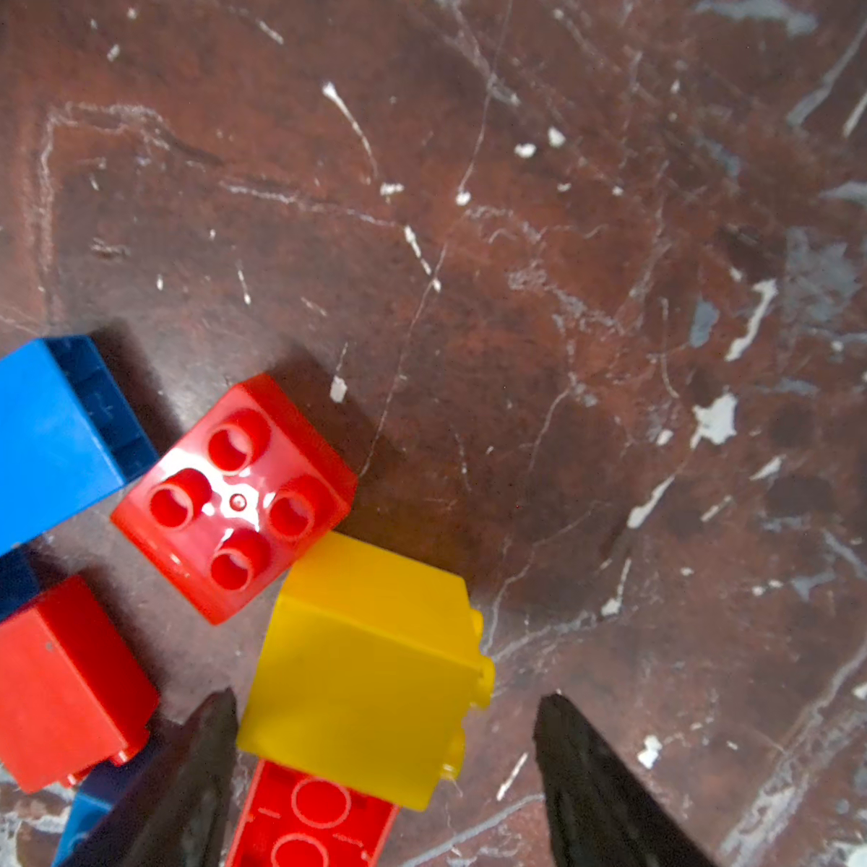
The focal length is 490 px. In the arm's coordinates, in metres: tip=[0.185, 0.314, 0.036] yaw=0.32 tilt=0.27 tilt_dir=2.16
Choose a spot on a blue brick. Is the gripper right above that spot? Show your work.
Blue brick: pixel (29, 443)
Where the gripper would land: (374, 715)
Gap right in the image ≈ -0.072 m
Gap up in the image ≈ 0.047 m
Image right, in the arm's axes = (cos(yaw), sin(yaw)) = (cos(0.32), sin(0.32)) = (0.949, 0.315)
Image up, in the arm's axes = (-sin(yaw), cos(yaw)) = (-0.315, 0.949)
Move = gap right × image right + gap up × image up = -0.072 × (0.949, 0.315) + 0.047 × (-0.315, 0.949) = (-0.083, 0.022) m
Goal = tip + move = (0.185, 0.314) + (-0.083, 0.022) = (0.102, 0.336) m
Length of the move = √((-0.083)² + 0.022²) = 0.086 m
Lined up (within 0.02 m)? 0.086 ≥ 0.02, so no
